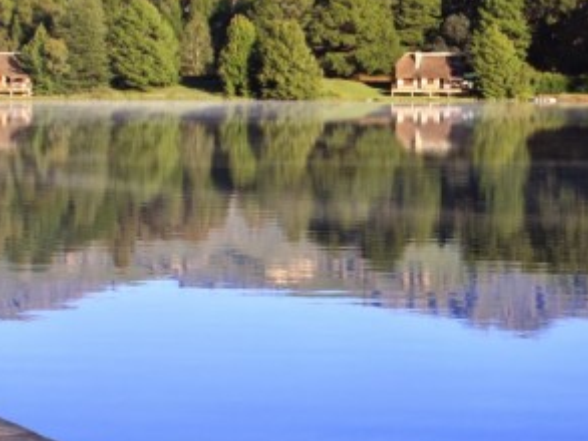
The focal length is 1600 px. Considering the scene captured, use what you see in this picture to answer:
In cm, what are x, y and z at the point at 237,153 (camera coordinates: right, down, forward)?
(-189, -230, 5531)

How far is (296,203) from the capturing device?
36653mm

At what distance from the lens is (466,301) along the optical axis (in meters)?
22.4

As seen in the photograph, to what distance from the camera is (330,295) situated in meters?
23.2

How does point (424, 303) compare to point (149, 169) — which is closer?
point (424, 303)

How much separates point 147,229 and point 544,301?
38.9 ft

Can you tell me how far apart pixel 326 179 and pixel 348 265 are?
687 inches

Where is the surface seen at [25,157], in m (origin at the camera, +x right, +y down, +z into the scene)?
(-8.56, -2.02, 52.65)

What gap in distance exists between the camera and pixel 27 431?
1359cm

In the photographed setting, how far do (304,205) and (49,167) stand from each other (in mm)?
14145

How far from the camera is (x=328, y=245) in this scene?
29.2 m

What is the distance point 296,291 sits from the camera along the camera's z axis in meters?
23.7

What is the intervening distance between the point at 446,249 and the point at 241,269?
13.0ft

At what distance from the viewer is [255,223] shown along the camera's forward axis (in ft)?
108

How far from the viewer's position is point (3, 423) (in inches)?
549

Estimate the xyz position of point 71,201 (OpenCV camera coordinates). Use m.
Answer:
(-5.05, -0.43, 37.41)

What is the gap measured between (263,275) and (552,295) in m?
5.01

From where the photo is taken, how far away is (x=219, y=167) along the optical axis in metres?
48.7

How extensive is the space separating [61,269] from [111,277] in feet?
4.13
